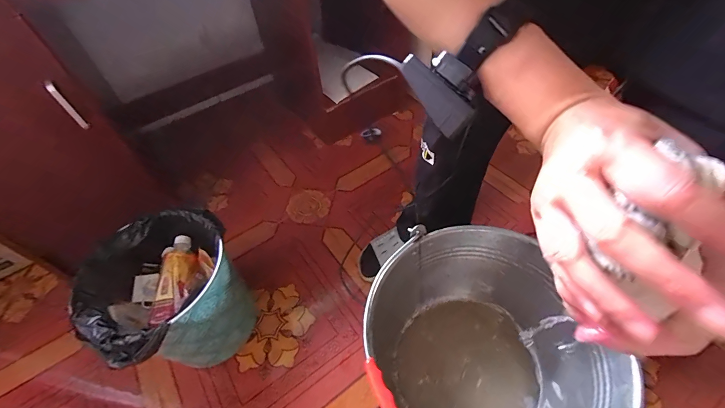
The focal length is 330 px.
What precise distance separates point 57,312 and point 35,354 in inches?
3.74

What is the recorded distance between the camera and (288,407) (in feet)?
2.107

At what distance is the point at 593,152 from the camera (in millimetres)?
173

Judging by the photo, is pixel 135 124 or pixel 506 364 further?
pixel 135 124

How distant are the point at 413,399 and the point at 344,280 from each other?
307 mm

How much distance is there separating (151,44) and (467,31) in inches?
49.31

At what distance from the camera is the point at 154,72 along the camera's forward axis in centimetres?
114.7

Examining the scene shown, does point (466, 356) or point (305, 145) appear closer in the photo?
point (466, 356)

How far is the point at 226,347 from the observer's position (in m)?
0.668

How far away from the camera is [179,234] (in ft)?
2.193

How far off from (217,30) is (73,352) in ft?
3.848

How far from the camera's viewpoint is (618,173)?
0.529 ft

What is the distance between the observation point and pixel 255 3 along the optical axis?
1.105 metres

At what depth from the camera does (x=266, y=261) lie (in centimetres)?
83.8

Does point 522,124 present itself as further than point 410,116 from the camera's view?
No

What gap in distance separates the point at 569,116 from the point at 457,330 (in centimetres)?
50.3

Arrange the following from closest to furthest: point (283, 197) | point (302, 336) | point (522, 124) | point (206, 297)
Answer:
point (522, 124) < point (206, 297) < point (302, 336) < point (283, 197)

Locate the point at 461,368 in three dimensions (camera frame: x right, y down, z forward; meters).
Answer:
(0.178, 0.295, 0.584)

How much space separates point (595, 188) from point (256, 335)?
72.8 cm

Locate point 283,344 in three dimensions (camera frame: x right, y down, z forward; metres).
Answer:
(-0.174, 0.309, 0.715)

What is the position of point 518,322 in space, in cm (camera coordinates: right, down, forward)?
(28.7, 21.7, 59.6)

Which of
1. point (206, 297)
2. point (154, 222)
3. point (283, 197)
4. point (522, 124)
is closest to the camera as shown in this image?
point (522, 124)

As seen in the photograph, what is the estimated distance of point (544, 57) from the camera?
0.227 m
